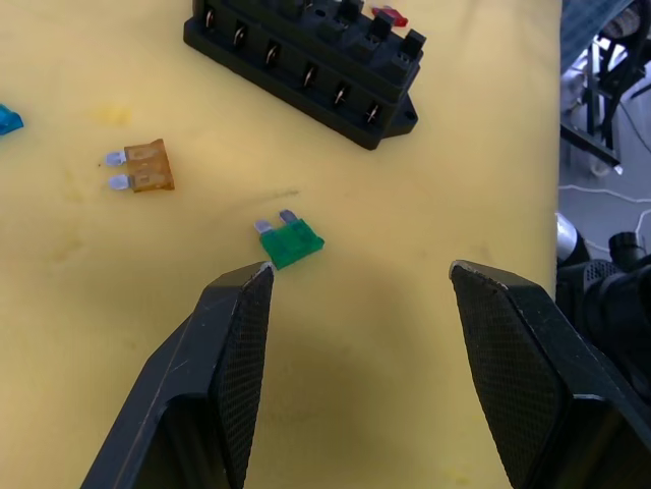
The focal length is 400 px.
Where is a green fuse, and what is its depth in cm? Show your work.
Location: (292, 242)
Endpoints: (263, 248), (309, 225)
Span in pixels = √((309 − 263)² + (248 − 225)²) = 51 px
Physical span ≈ 1.7 cm
Depth = focal length × physical span / span in pixels = 400 × 1.7 / 51 = 13.3 cm
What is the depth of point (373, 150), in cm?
16.6
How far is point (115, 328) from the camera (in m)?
0.101
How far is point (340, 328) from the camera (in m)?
0.116
